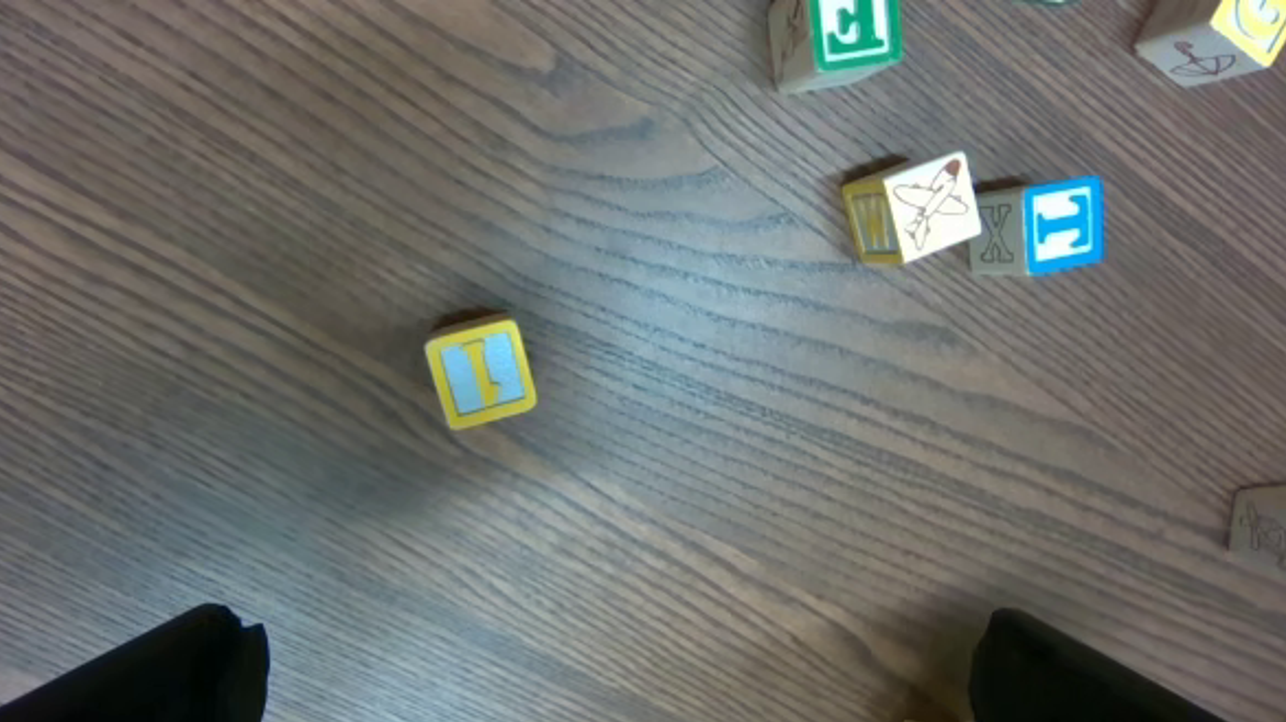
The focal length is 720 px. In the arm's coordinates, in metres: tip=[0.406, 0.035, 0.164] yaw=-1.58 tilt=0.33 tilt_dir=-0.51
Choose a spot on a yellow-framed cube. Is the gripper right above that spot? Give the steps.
Yellow-framed cube: at (481, 376)
Going straight down, the gripper lands at: (515, 412)
Gap right in the picture ≈ -0.012 m
Gap up in the picture ≈ 0.018 m
Picture right, in the arm's axes = (cos(yaw), sin(yaw)) = (cos(-1.58), sin(-1.58)) = (-0.009, -1.000)
Picture up, in the arm's axes = (-sin(yaw), cos(yaw)) = (1.000, -0.009)
Move = gap right · picture right + gap up · picture up = -0.012 · (-0.009, -1.000) + 0.018 · (1.000, -0.009) = (0.018, 0.012) m
Goal = tip + move = (0.406, 0.035) + (0.018, 0.012) = (0.424, 0.047) m
Length of the move = √(0.018² + 0.012²) = 0.022 m
Lined up (within 0.02 m)? 0.022 ≥ 0.02, so no
